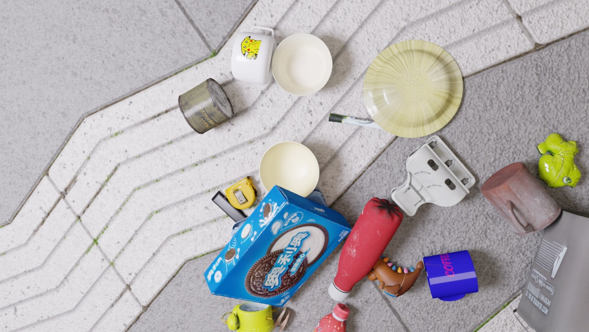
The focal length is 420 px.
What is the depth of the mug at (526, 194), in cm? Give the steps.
Endpoints: (497, 171), (545, 228)
Actual size: about 13.3 cm
Size in the image = sqrt((545 - 497)^2 + (228 - 171)^2) = 75 px
Distance = focal length * actual size / size in the image = 420 * 13.3 / 75 = 74.5 cm
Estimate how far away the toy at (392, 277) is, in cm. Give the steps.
Endpoints: (367, 275), (419, 274)
Actual size: about 10.5 cm
Size in the image = sqrt((419 - 367)^2 + (275 - 274)^2) = 52 px
Distance = focal length * actual size / size in the image = 420 * 10.5 / 52 = 84.8 cm
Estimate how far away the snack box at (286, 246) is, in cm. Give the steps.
Endpoints: (317, 202), (231, 297)
Actual size: about 25.0 cm
Size in the image = sqrt((317 - 231)^2 + (297 - 202)^2) = 128 px
Distance = focal length * actual size / size in the image = 420 * 25.0 / 128 = 82.0 cm
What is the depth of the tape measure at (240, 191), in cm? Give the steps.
Endpoints: (229, 202), (255, 187)
Actual size: about 6.3 cm
Size in the image = sqrt((255 - 229)^2 + (202 - 187)^2) = 30 px
Distance = focal length * actual size / size in the image = 420 * 6.3 / 30 = 88.2 cm
